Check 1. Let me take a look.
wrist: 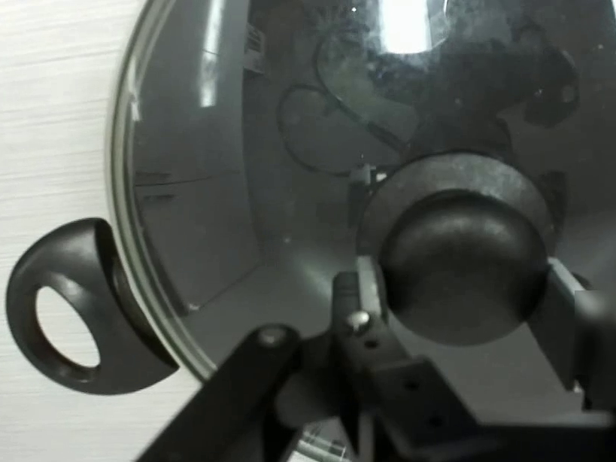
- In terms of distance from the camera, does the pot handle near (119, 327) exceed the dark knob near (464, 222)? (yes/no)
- yes
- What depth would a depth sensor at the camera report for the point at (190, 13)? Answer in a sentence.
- The depth of the point at (190, 13) is 20.3cm.
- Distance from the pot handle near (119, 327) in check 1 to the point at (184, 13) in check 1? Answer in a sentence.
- The real-world distance between the point at (184, 13) in check 1 and the pot handle near (119, 327) in check 1 is approximately 13.7cm.
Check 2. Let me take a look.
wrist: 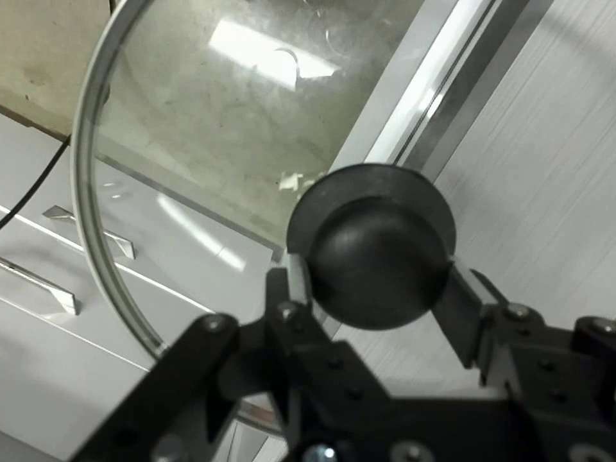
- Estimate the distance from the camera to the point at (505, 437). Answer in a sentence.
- Looking through the camera, the point at (505, 437) is about 8.8cm away.
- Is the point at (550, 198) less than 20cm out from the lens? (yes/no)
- no
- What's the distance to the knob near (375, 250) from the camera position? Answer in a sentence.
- The distance between the lens and the knob near (375, 250) is 15.3cm.
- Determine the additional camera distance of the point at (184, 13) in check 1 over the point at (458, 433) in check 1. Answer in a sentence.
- From the camera, the point at (184, 13) in check 1 is more distant than the point at (458, 433) in check 1 by 12.0cm.
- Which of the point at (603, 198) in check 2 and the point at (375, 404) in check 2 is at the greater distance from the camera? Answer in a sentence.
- Of the pair the point at (603, 198) in check 2 and the point at (375, 404) in check 2, the one farther out is the point at (603, 198) in check 2.
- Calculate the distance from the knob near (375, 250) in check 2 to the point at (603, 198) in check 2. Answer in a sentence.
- The distance separating the knob near (375, 250) in check 2 and the point at (603, 198) in check 2 is roughly 20.4cm.
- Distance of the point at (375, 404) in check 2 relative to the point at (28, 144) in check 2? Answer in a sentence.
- The real-world distance between the point at (28, 144) in check 2 and the point at (375, 404) in check 2 is approximately 121.6cm.
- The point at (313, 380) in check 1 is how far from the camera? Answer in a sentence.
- Measured from the camera, the point at (313, 380) in check 1 is 11.6cm away.
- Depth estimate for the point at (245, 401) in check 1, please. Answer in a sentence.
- The z-distance from the camera to the point at (245, 401) in check 1 is 9.9cm.
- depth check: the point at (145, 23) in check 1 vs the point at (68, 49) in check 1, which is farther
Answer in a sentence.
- Checking the point at (145, 23) in check 1 against the point at (68, 49) in check 1, the farther from the camera turns out to be the point at (68, 49) in check 1.
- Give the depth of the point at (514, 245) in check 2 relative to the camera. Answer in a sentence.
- The estimated depth of the point at (514, 245) in check 2 from the camera is 30.0cm.
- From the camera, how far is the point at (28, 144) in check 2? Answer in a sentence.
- The point at (28, 144) in check 2 has a depth from the camera of 107.5cm.
